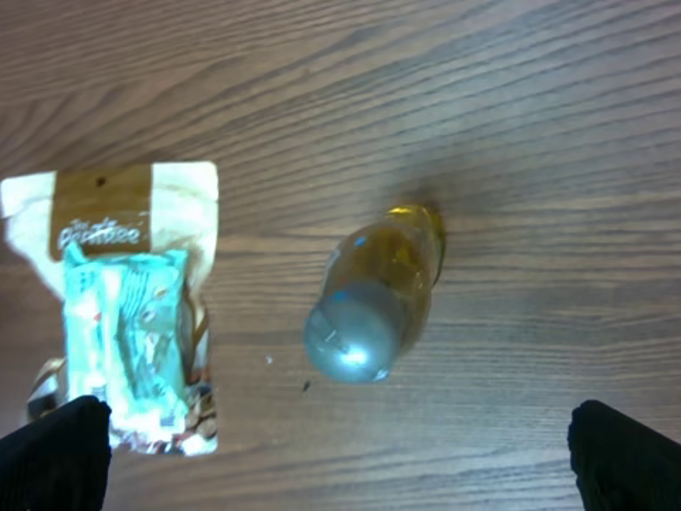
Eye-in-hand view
(1) Are the camera and the point at (x=125, y=442) separated by more than 74cm? Reply YES or NO.
Solution: NO.
(2) How much distance separates the camera from the point at (x=81, y=182)?
Solution: Around 31.8cm.
(3) How far from the camera would you say the point at (x=39, y=409) is?
Solution: Around 33.7cm.
(4) Which object has the greater depth, the point at (x=43, y=162) or the point at (x=585, y=317)?
Solution: The point at (x=43, y=162).
(5) What is the depth value of the point at (x=3, y=467)?
Solution: Around 6.8cm.
(6) What depth does the camera see the point at (x=185, y=479) at?
Solution: Around 38.8cm.
